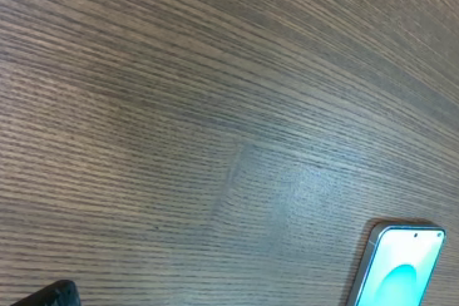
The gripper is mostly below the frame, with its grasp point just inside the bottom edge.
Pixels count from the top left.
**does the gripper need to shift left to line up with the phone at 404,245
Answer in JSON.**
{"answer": false}

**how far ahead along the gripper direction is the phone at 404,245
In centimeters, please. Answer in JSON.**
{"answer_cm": 13.3}

